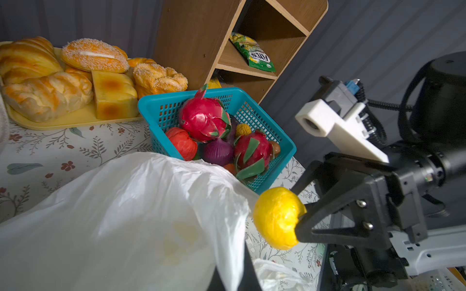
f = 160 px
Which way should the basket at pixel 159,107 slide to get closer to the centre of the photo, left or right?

right

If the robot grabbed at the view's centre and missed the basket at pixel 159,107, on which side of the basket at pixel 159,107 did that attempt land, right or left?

right

